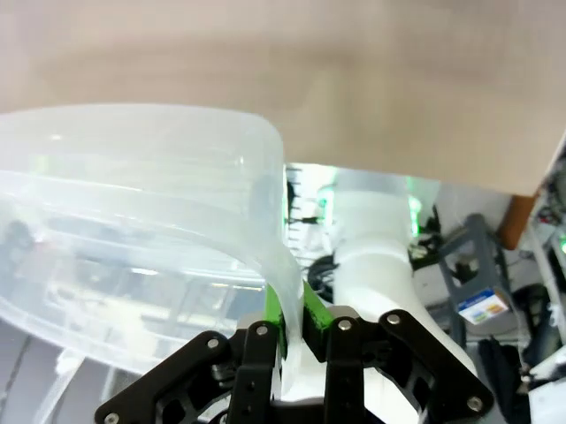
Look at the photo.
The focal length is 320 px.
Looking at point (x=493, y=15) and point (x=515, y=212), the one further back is point (x=515, y=212).
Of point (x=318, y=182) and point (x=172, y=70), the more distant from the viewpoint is point (x=318, y=182).
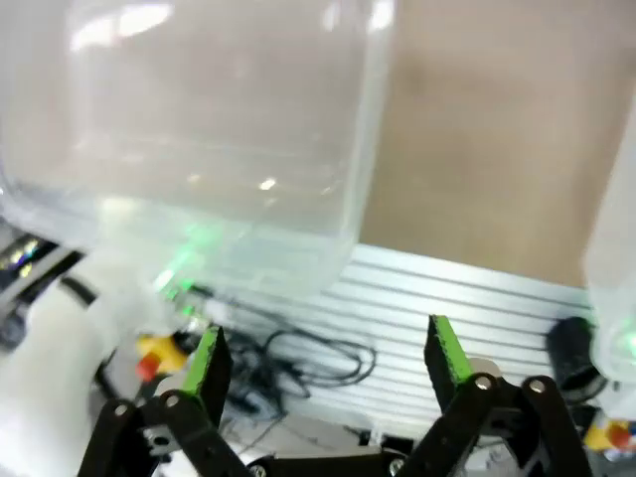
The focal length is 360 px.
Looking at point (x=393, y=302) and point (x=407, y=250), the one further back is point (x=393, y=302).
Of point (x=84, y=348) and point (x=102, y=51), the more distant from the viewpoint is point (x=84, y=348).
